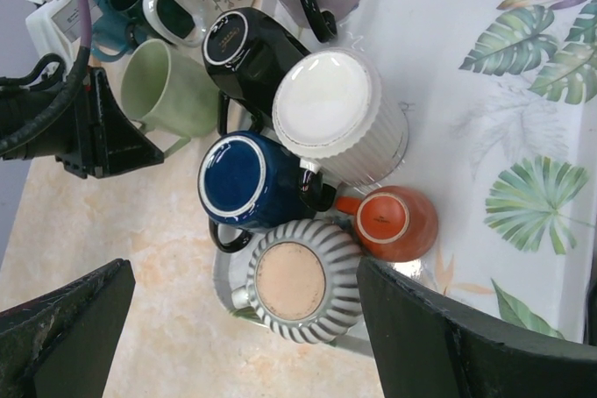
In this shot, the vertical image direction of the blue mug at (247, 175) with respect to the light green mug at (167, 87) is down.
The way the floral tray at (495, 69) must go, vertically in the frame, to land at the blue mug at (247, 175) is down.
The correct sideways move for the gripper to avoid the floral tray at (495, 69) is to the left.
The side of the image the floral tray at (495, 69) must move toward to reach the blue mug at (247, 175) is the left.
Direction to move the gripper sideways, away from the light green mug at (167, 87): right.
